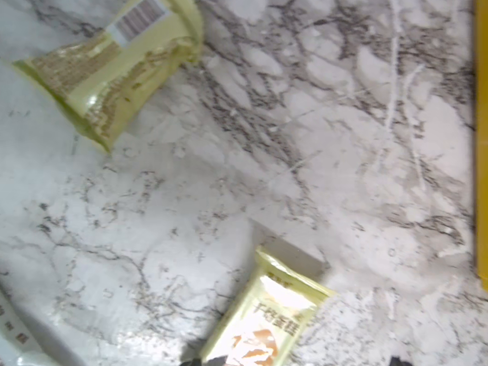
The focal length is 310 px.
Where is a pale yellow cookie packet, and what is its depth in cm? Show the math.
Location: (100, 76)
Edge pixels: (60, 108), (195, 5)
Span in the image = √((195 − 60)² + (108 − 5)²) = 170 px
True span ≈ 7.4 cm
Distance = focal length × true span ÷ span in the image = 310 × 7.4 ÷ 170 = 13.5 cm
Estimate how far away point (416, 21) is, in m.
0.20
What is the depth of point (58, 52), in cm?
13.3
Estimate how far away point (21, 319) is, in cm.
15.3
